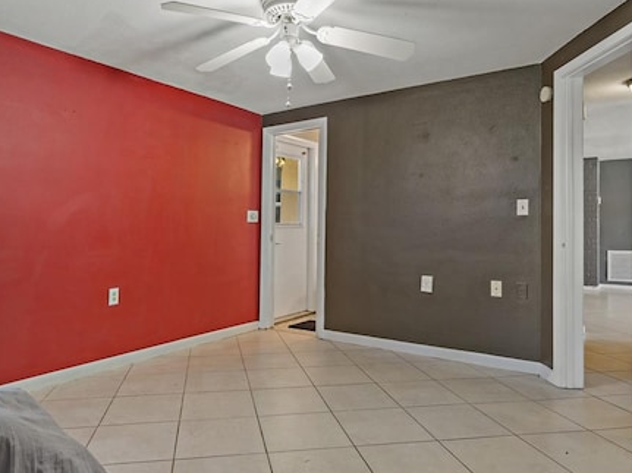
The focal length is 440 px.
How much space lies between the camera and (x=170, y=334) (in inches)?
133

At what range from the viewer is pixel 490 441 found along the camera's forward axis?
6.70ft

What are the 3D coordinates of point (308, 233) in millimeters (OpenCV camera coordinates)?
(-103, -31, 5292)

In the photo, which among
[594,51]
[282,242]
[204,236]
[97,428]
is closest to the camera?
[97,428]

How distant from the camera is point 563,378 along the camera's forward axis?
9.20 feet

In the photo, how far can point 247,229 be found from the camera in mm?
4135

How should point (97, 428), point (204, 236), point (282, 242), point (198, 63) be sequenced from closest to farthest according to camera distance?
point (97, 428), point (198, 63), point (204, 236), point (282, 242)

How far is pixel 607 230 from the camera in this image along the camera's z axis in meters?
7.82

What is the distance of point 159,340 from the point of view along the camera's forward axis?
10.8ft

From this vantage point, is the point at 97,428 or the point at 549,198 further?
the point at 549,198

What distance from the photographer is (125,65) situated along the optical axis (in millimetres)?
2936

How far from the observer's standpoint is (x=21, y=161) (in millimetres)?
2471

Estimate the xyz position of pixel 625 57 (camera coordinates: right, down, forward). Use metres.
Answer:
(2.05, -1.19, 3.10)

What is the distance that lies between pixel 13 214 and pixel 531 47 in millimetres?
3272

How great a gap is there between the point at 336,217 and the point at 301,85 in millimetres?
1151

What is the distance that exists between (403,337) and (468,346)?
19.4 inches

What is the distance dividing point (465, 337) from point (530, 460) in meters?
1.49

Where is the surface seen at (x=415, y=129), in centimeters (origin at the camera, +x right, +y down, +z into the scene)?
(78, -85, 357)

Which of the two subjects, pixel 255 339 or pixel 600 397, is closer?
pixel 600 397

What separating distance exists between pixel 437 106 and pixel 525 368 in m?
2.02

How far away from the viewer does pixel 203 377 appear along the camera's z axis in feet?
9.28

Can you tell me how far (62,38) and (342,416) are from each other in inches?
105

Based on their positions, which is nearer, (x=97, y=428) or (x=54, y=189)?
(x=97, y=428)
